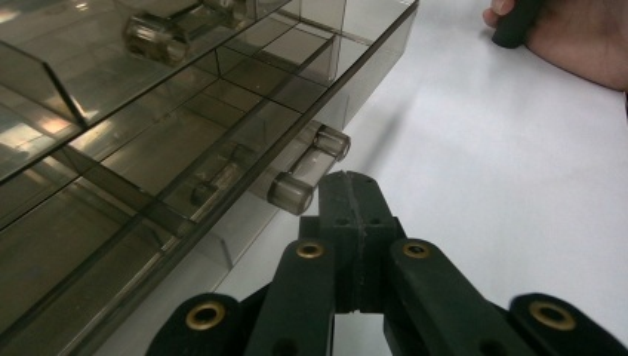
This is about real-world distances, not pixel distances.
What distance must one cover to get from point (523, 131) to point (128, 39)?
0.222 metres

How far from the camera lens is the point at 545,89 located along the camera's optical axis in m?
0.240

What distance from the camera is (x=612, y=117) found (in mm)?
225

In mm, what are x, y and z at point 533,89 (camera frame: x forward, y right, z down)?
(238, 164, -66)

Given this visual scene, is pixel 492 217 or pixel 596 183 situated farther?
pixel 596 183

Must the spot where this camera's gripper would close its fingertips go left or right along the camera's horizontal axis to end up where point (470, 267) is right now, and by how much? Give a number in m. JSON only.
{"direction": "right", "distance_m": 0.060}

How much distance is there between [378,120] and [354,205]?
4.80 inches

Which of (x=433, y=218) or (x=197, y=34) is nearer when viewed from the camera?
(x=197, y=34)

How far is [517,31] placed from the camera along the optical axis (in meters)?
0.265

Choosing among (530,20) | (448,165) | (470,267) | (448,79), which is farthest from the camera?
(530,20)

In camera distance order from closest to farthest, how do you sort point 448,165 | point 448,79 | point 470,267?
point 470,267
point 448,165
point 448,79

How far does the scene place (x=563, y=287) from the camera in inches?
5.57

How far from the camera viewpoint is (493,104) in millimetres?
221

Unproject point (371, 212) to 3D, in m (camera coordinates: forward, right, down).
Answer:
(0.083, 0.015, 0.009)

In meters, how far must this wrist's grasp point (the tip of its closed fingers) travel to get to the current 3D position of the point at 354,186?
0.016

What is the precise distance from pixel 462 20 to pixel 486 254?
0.244m

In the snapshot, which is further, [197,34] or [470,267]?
[470,267]

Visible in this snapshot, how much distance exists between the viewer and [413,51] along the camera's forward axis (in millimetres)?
254

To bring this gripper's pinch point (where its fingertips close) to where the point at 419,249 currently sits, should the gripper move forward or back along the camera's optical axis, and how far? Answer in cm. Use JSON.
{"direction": "back", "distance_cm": 4.2}

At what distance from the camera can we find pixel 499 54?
26.6 centimetres

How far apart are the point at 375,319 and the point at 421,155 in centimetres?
10.0

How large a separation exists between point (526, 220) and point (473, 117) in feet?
0.252

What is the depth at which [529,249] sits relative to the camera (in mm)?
151

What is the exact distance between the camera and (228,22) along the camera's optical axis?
0.091 m

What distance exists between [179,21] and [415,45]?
22.4cm

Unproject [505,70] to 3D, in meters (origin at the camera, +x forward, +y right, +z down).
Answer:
(0.251, 0.151, -0.085)

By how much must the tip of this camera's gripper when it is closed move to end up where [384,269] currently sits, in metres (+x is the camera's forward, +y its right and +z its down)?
(-0.038, 0.007, 0.014)
